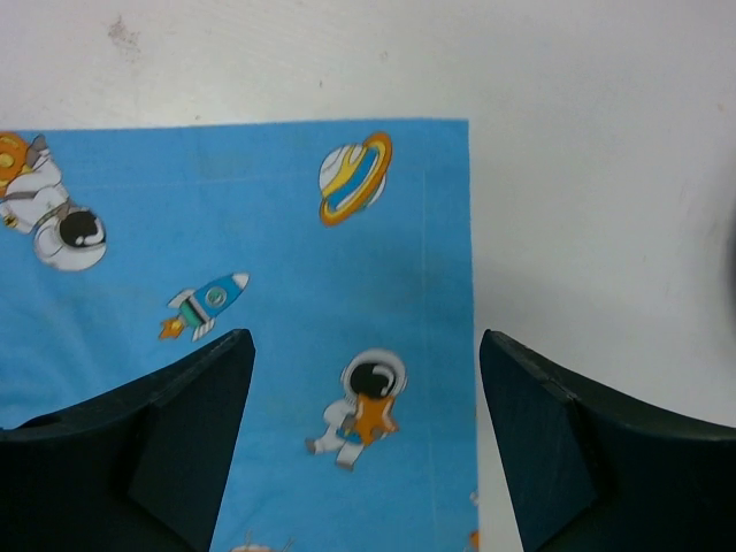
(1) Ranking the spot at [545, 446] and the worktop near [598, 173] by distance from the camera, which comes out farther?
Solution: The worktop near [598, 173].
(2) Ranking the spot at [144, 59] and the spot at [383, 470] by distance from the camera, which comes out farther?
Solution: The spot at [383, 470].
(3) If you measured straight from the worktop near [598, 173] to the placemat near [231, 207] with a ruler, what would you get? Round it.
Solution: Around 0.22 m.
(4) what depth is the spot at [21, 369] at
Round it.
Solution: Around 0.25 m.
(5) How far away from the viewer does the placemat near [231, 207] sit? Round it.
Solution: Around 0.25 m.
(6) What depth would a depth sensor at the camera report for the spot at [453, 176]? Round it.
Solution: Around 0.26 m.
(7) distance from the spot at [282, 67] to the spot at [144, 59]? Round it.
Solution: Around 0.07 m.
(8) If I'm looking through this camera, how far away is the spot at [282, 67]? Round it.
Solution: Around 0.25 m.
